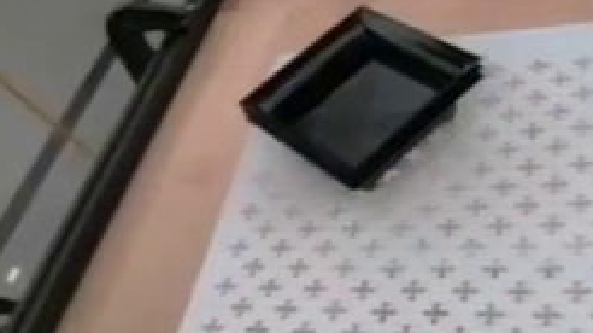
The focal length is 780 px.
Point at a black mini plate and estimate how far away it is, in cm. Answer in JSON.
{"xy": [367, 92], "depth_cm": 27.7}
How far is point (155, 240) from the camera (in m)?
0.487
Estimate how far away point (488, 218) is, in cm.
24.9
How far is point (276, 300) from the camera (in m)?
0.255
